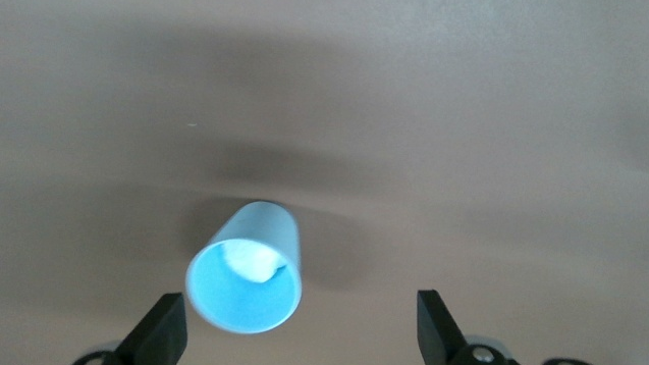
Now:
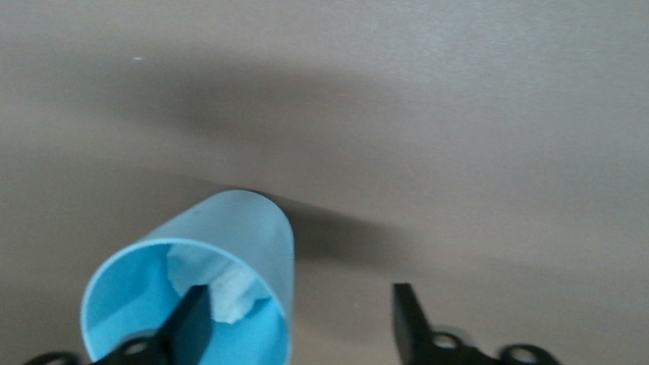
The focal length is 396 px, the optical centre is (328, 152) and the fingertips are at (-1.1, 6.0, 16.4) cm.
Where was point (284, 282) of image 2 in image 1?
[295, 257]
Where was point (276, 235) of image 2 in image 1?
[289, 230]
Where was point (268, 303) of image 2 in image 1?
[283, 269]
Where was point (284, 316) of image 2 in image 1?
[297, 274]
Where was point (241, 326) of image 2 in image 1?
[269, 284]
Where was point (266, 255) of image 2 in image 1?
[284, 243]
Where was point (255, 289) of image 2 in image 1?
[276, 261]
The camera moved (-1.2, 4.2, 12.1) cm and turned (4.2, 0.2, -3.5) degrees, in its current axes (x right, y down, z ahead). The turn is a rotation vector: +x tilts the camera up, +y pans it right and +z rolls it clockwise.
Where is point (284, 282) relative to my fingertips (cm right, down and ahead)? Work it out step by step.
Same point in image 1: (295, 257)
Lens distortion: small
Without the rotation = (295, 257) rotated by (-4.2, -0.2, 3.5) degrees = (285, 286)
Parallax in y = 286 - 282 = 4 px, too small to triangulate
Depth by eye ~ 15.9 cm
Right of the camera = (x - centre x) * depth / focal length = (284 - 328) * 15.9 / 396 = -1.8 cm
Down from the camera = (y - centre y) * depth / focal length = (282 - 152) * 15.9 / 396 = 5.2 cm
From the fingertips = (right, down, depth) - fingertips = (-1.8, 5.2, 15.9) - (-1.1, 6.0, 16.4) = (-0.7, -0.8, -0.5) cm
Between the fingers? yes
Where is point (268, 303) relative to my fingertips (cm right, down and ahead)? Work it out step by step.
Same point in image 1: (283, 269)
Lens distortion: small
Without the rotation = (283, 269) rotated by (-4.2, -0.2, 3.5) degrees = (272, 298)
Parallax in y = 298 - 303 = -5 px, too small to triangulate
Depth by eye ~ 19.3 cm
Right of the camera = (x - centre x) * depth / focal length = (268 - 328) * 19.3 / 396 = -2.9 cm
Down from the camera = (y - centre y) * depth / focal length = (303 - 152) * 19.3 / 396 = 7.4 cm
From the fingertips = (right, down, depth) - fingertips = (-2.9, 7.4, 19.3) - (-1.1, 6.0, 16.4) = (-1.8, 1.4, 2.9) cm
Between the fingers? no
